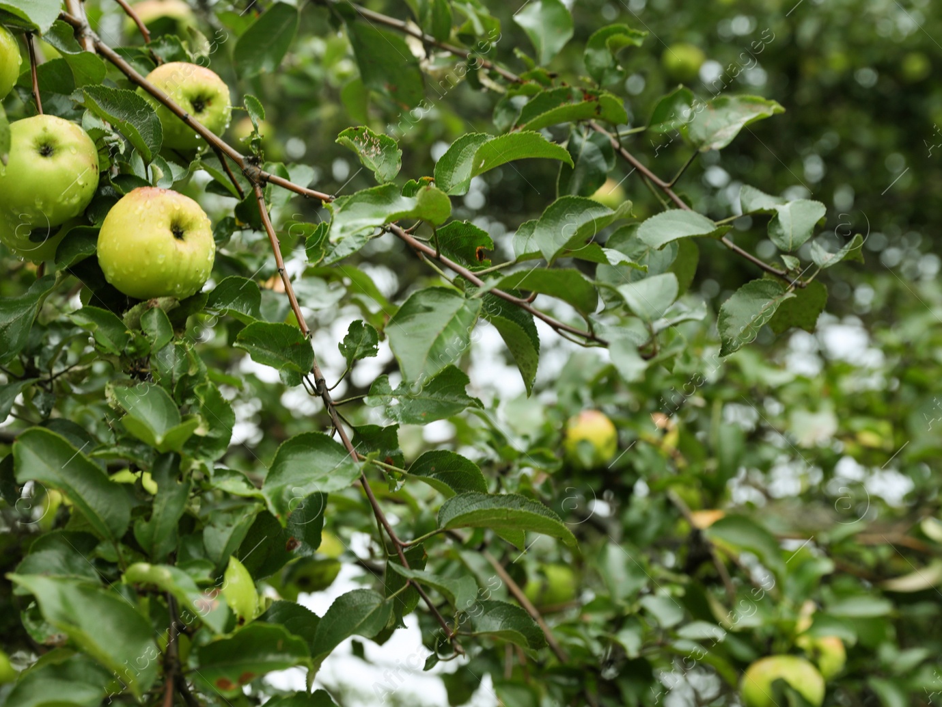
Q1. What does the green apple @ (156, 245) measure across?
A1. About 7.1 cm.

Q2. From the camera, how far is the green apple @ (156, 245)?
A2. About 61.4 cm.

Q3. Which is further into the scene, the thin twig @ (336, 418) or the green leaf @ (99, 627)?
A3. The thin twig.

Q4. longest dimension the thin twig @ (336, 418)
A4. About 30.5 cm.

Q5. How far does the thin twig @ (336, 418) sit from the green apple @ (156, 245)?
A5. About 14.7 cm.

